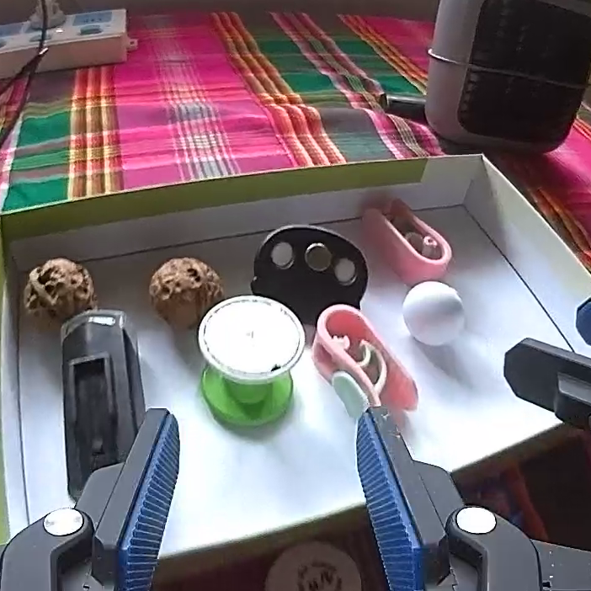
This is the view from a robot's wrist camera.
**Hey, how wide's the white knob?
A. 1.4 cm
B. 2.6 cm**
B. 2.6 cm

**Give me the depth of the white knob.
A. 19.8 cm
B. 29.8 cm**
A. 19.8 cm

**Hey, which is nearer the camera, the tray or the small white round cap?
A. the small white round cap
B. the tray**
A. the small white round cap

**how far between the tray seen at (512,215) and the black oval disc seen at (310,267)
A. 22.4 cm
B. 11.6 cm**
B. 11.6 cm

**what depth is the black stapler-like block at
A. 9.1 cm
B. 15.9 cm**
B. 15.9 cm

